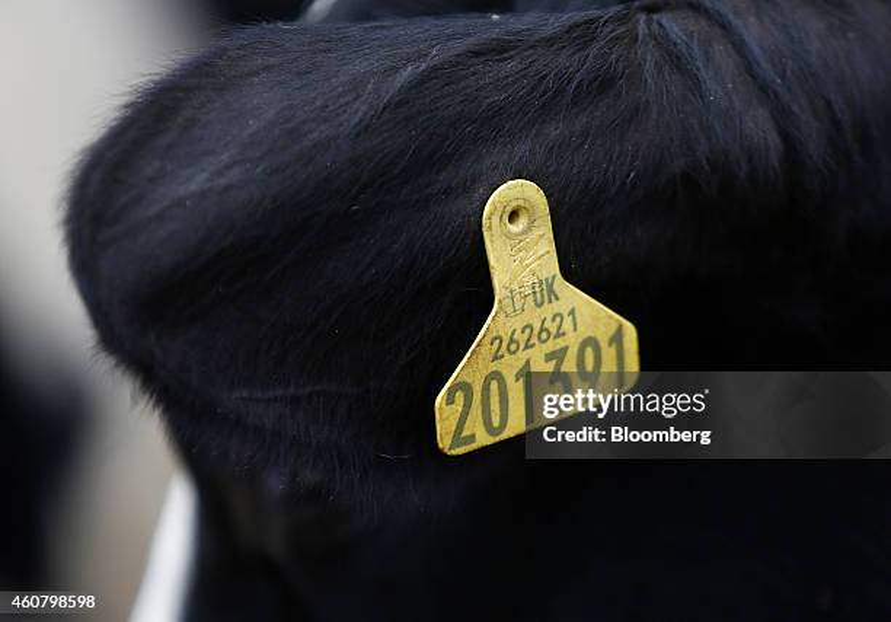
What's the depth to the yellow ear tag seen at (529,331)? No need to be exact.
17 inches
Measure longest side of the yellow ear tag seen at (529,331). No need to be exact.
3 inches
